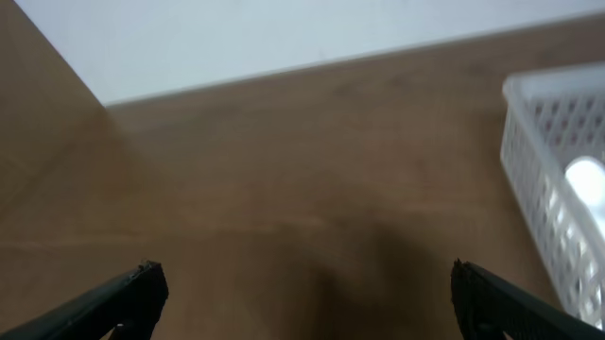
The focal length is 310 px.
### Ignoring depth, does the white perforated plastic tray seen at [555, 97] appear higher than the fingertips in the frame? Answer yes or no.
yes

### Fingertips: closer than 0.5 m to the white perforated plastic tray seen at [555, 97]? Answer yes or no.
yes

